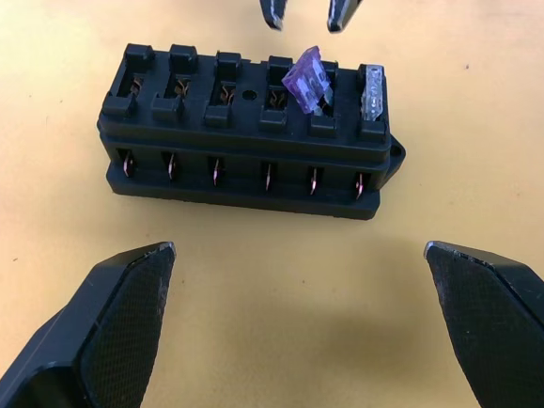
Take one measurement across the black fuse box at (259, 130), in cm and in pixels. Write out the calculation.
True size: about 10.0 cm
Edges: (99, 114), (402, 146)
Size in pixels = sqrt((402 - 99)^2 + (146 - 114)^2) = 305 px
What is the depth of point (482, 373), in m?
0.08
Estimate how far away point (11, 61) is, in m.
0.16
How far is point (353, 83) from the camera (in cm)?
11.9
